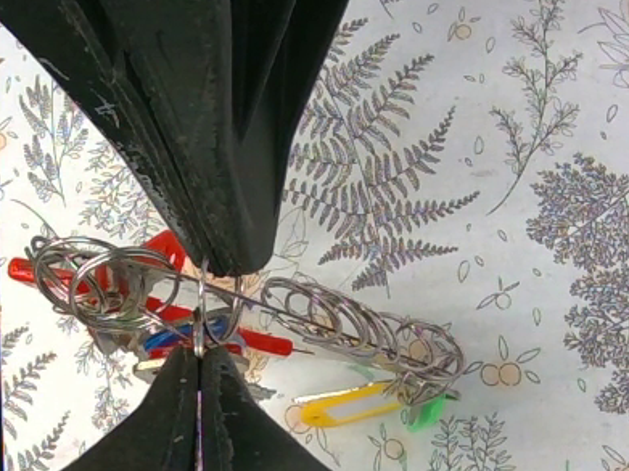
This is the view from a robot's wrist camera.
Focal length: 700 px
| camera range to the point at (526, 421) | 303 millimetres. |
| Euclidean the point at (550, 225)–the point at (562, 375) | 65 millimetres. |
| range to the point at (494, 454) | 299 millimetres. |
| the point at (370, 415) depth value | 305 millimetres. |
| viewer distance to the point at (415, 217) | 329 millimetres. |
| the point at (23, 376) depth (from camera) | 312 millimetres. |
| the point at (562, 375) distance from viewpoint | 308 millimetres. |
| depth to the point at (550, 225) | 326 millimetres. |
